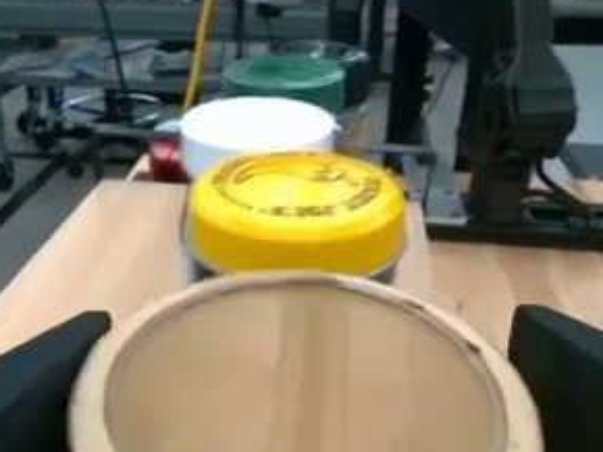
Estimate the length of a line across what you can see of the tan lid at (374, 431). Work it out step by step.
Actual span ≈ 5.5 cm
Edges: (69, 431), (539, 431)
Span in the image = 539 − 69 = 470 px
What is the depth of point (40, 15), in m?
2.264
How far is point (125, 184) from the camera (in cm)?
42.0
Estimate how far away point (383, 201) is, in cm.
14.6
